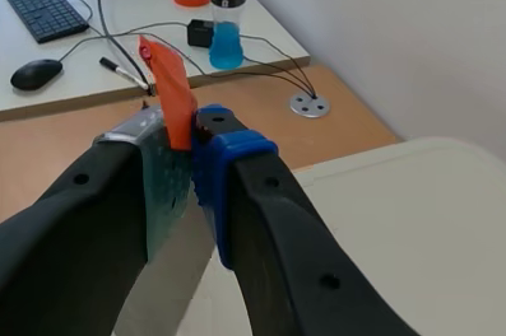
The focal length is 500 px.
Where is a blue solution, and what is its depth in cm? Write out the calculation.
Location: (227, 51)
Edges: (226, 22), (226, 69)
Apparent size = 69 - 22 = 47 px
Physical size ≈ 9.3 cm
Depth = focal length * physical size / apparent size = 500 * 9.3 / 47 = 98.9 cm
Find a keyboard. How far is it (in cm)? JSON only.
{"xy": [41, 7], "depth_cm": 115.3}
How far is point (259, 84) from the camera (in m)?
0.975
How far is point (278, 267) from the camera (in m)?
0.070
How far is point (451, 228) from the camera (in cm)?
41.7
